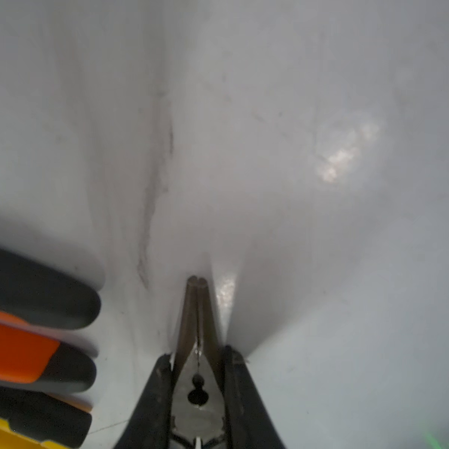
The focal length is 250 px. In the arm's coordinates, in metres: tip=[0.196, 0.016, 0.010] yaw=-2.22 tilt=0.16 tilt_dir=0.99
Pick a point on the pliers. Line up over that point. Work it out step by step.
Pliers: at (193, 372)
Spot straight below the gripper: (200, 368)
Offset right in the picture: about 0.000 m
Offset up in the picture: about 0.015 m
Picture right, in the arm's axes = (cos(yaw), sin(yaw)) = (cos(-2.22), sin(-2.22)) = (-0.605, -0.797)
Picture up, in the arm's axes = (-sin(yaw), cos(yaw)) = (0.797, -0.605)
Move = offset right * picture right + offset up * picture up = 0.000 * (-0.605, -0.797) + 0.015 * (0.797, -0.605) = (0.012, -0.009) m
New position = tip + move = (0.196, 0.016) + (0.012, -0.009) = (0.208, 0.007) m
Length of the move = sqrt(0.012^2 + (-0.009)^2) = 0.015 m
Lined up before moving (within 0.02 m)? 0.015 < 0.02, so yes
